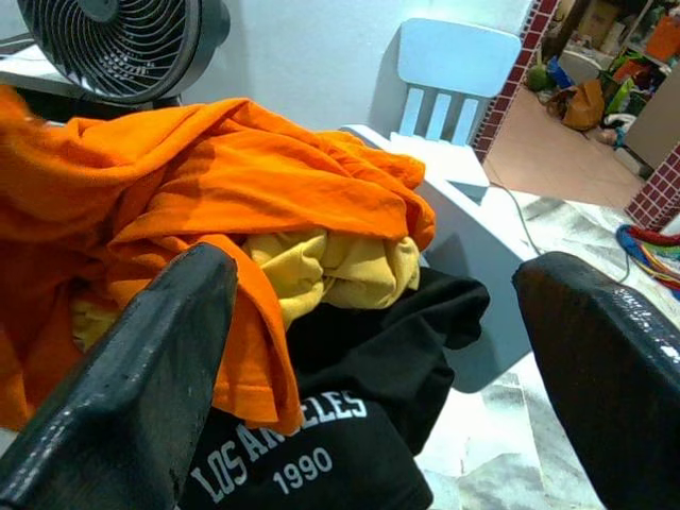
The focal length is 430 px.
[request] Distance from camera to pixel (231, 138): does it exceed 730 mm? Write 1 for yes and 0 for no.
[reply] 0
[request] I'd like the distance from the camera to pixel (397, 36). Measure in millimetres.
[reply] Approximately 1322 mm
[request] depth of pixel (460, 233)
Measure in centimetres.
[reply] Approximately 46.7 cm
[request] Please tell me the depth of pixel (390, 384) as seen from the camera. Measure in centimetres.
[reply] Approximately 32.6 cm
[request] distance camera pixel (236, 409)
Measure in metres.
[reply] Approximately 0.254 m
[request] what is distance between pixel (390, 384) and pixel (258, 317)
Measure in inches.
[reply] Approximately 4.9 in
